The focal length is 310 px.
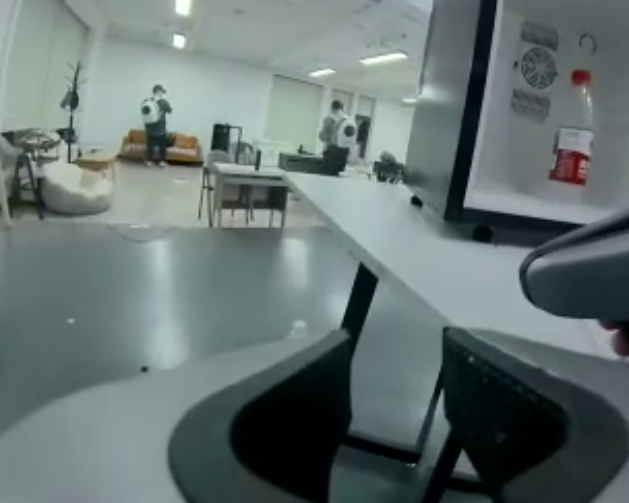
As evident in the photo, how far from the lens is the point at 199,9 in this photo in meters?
3.85

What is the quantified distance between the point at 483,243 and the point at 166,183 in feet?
18.20

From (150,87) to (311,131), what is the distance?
3.56 metres

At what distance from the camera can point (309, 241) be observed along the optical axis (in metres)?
2.77

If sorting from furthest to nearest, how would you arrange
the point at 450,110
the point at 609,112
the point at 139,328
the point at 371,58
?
the point at 371,58, the point at 139,328, the point at 609,112, the point at 450,110

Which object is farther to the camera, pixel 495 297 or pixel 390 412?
pixel 390 412

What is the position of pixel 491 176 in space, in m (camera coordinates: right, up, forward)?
(0.334, 0.134, 0.517)

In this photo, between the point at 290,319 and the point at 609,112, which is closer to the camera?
the point at 609,112

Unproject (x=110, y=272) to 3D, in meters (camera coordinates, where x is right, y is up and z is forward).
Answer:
(-1.198, -0.160, 1.807)

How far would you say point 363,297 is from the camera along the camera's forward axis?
80.7cm

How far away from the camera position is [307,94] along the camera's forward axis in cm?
638.8

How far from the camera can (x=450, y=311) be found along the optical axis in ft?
0.67

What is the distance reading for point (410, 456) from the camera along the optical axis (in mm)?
795

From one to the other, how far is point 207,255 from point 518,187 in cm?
207.6

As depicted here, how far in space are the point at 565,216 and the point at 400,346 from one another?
120.9 centimetres

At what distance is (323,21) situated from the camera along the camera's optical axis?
144.72 inches

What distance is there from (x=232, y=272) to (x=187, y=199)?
2795 millimetres

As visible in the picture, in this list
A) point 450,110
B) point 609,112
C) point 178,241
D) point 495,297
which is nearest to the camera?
point 495,297

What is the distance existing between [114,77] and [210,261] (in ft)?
18.81

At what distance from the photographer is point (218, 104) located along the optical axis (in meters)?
6.32

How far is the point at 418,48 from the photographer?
401.8 cm

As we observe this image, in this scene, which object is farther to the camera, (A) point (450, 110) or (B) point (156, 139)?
(B) point (156, 139)

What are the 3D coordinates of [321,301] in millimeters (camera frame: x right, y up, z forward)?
(37, -283, 1826)
